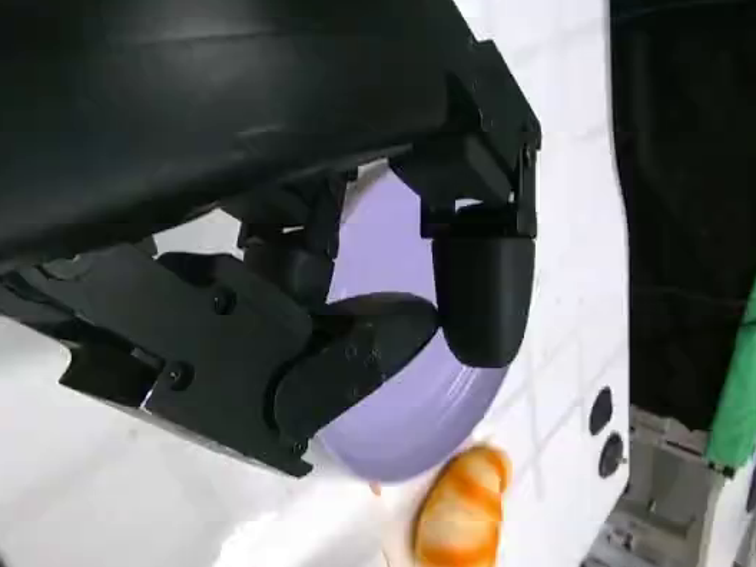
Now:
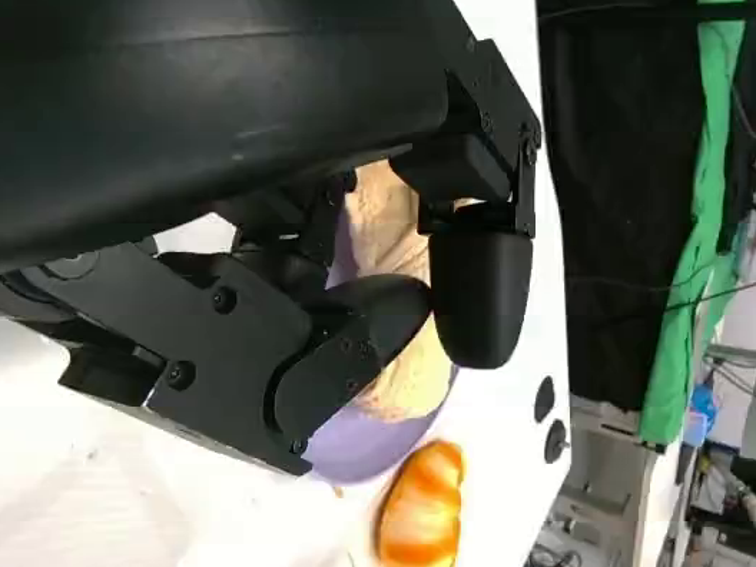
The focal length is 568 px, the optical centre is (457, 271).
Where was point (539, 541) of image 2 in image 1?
[595, 555]
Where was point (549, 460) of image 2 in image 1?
[603, 474]
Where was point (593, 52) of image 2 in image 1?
[673, 52]
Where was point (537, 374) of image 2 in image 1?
[594, 384]
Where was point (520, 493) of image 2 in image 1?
[570, 505]
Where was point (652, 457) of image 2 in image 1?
[719, 480]
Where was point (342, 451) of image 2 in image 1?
[380, 450]
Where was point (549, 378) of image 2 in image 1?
[607, 390]
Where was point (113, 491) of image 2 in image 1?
[152, 470]
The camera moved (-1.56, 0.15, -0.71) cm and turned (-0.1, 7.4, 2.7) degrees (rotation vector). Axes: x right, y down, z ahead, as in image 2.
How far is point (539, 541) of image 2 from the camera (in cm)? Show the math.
In image 1: (595, 555)
Lens distortion: small
With the camera's turn undone = (595, 555) rotated by (0.1, -7.4, -2.7) degrees = (532, 542)
Disparity in x = 532 - 539 = -7 px, too small to triangulate
Depth: about 194.8 cm
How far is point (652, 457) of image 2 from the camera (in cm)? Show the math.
In image 1: (719, 480)
Lens distortion: small
With the camera's turn undone = (719, 480) rotated by (0.1, -7.4, -2.7) degrees = (643, 458)
Disparity in x = 643 - 652 = -9 px, too small to triangulate
Depth: about 100.3 cm
